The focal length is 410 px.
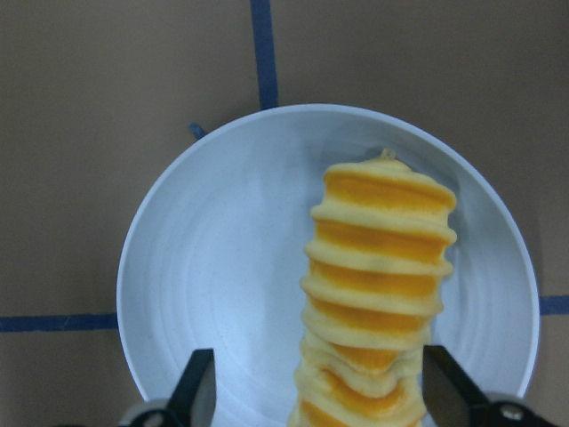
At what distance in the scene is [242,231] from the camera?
0.22m

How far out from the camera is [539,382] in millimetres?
210

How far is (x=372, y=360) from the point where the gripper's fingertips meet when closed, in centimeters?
2.5

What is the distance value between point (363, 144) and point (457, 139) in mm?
47

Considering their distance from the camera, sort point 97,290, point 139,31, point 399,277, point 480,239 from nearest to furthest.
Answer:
point 399,277 < point 480,239 < point 139,31 < point 97,290

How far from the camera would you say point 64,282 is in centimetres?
24.8

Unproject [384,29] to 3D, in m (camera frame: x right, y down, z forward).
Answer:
(0.047, -0.088, 0.199)

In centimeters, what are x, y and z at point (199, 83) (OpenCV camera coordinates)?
(-4.6, -6.9, 21.8)

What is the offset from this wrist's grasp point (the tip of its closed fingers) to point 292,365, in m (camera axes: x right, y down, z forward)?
(-0.008, 0.025, 0.066)

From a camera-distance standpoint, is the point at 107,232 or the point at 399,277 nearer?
the point at 399,277

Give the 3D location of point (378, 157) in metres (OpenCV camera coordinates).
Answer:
(0.043, -0.027, 0.195)

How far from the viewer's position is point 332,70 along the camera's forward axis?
20.6 cm

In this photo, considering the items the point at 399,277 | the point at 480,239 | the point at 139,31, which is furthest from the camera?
the point at 139,31

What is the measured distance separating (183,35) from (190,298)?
0.14m

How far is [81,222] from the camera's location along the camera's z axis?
240 mm

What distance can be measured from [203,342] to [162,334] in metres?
0.02

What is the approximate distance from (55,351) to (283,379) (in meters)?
0.14

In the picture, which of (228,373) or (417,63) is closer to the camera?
(417,63)

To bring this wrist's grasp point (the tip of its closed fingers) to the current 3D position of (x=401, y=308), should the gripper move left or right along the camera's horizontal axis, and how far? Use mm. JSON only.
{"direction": "right", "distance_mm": 34}

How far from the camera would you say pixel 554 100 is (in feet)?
0.62

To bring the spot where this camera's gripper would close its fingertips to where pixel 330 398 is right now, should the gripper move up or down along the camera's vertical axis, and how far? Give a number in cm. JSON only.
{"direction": "down", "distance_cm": 2.1}

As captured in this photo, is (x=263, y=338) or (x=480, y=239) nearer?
(x=480, y=239)

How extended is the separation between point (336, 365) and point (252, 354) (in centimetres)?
7.0

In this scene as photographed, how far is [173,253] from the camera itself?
22.2cm

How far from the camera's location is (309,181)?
0.21 metres

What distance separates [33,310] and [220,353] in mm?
122

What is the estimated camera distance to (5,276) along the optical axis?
254 millimetres
